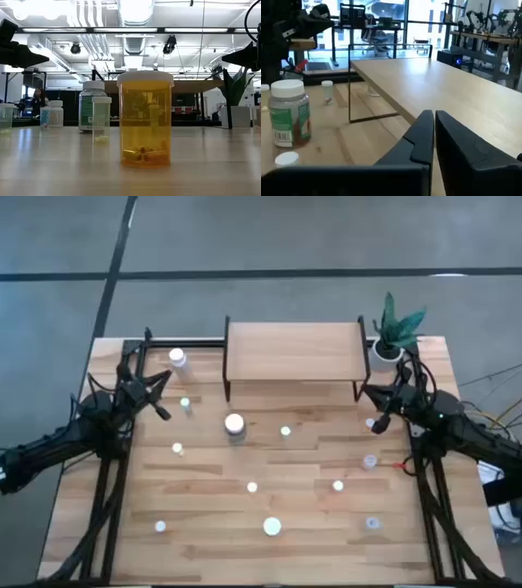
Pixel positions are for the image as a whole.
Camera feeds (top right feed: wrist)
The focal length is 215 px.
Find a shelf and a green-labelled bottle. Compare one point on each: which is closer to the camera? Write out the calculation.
Shelf: pixel (472, 100), depth ≈ 28.0 cm
Green-labelled bottle: pixel (289, 119), depth ≈ 36.3 cm
Depths: 28.0 < 36.3
Answer: shelf
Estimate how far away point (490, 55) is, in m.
3.405
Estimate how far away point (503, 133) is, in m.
0.202
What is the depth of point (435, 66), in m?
0.450
